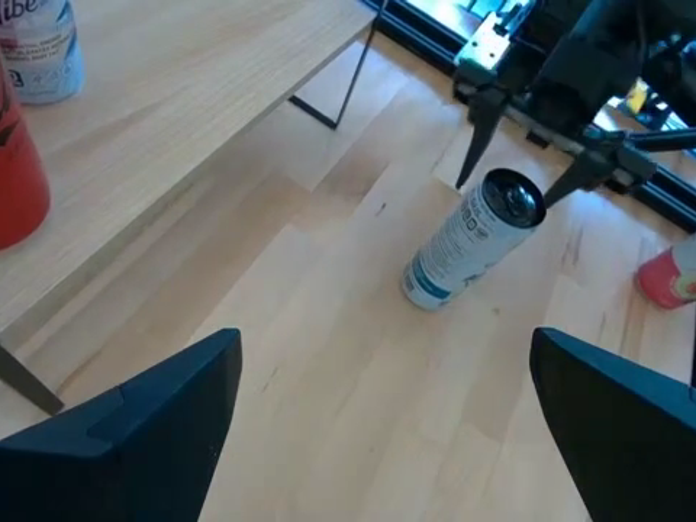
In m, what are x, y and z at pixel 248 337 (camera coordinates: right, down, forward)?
(-0.086, 0.066, 0.402)

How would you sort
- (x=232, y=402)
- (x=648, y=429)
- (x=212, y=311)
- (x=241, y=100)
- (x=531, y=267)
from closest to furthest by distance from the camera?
(x=648, y=429) → (x=232, y=402) → (x=241, y=100) → (x=212, y=311) → (x=531, y=267)

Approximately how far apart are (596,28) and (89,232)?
364 mm

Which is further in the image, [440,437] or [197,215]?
[197,215]

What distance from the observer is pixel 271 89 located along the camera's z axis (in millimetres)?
348

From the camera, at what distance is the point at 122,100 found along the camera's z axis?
0.302 m

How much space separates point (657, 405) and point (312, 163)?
0.474m

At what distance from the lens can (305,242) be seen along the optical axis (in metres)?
0.465

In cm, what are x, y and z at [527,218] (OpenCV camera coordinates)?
(13.6, -3.2, 36.0)

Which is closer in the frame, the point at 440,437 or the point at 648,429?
the point at 648,429

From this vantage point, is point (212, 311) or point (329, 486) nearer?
point (329, 486)

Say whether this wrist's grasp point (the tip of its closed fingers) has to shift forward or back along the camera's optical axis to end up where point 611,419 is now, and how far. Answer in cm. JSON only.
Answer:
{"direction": "back", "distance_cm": 3.1}

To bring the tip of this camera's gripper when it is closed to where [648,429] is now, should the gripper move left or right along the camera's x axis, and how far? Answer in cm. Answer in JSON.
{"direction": "right", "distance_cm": 3.7}

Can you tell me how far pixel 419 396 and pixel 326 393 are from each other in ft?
0.285

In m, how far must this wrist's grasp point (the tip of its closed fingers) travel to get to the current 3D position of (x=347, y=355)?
0.319

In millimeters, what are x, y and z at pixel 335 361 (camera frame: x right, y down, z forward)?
(-11, 89, 416)

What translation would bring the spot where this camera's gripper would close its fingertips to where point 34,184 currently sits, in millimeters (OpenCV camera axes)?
(-160, -57, 113)

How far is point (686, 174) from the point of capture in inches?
28.78

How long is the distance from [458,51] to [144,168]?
1.837 ft

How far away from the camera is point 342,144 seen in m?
0.546

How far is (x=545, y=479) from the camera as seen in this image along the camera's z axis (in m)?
0.424

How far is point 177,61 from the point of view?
0.333 m

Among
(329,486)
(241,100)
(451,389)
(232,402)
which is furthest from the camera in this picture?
(451,389)

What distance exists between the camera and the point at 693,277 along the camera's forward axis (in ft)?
1.713

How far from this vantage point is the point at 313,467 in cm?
36.8

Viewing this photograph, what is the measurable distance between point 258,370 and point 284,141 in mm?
258

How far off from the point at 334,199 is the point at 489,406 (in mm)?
258
